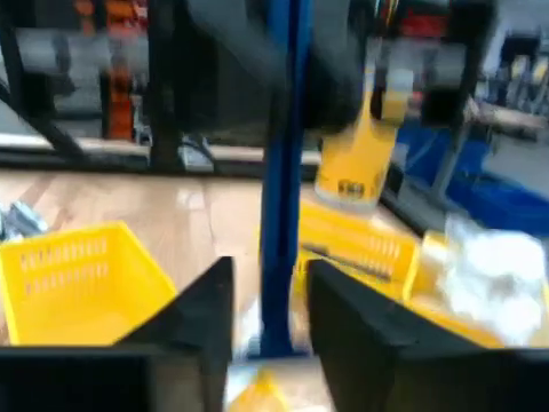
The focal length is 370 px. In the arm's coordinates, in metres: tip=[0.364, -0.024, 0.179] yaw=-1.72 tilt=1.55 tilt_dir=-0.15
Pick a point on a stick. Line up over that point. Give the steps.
Stick: pixel (281, 149)
Spot straight below the gripper: (268, 271)
Gap right in the image ≈ -0.002 m
Gap up in the image ≈ -0.004 m
Image right, in the arm's axes = (cos(yaw), sin(yaw)) = (cos(-1.72), sin(-1.72)) = (-0.149, -0.989)
Image up, in the arm's axes = (-sin(yaw), cos(yaw)) = (0.989, -0.149)
Move = gap right * image right + gap up * image up = -0.002 * (-0.149, -0.989) + (-0.004) * (0.989, -0.149) = (-0.004, 0.003) m
Goal = tip + move = (0.364, -0.024) + (-0.004, 0.003) = (0.360, -0.021) m
Length of the move = sqrt((-0.004)^2 + 0.003^2) = 0.005 m
Lined up before the move (within 0.02 m)? 0.005 < 0.02, so yes
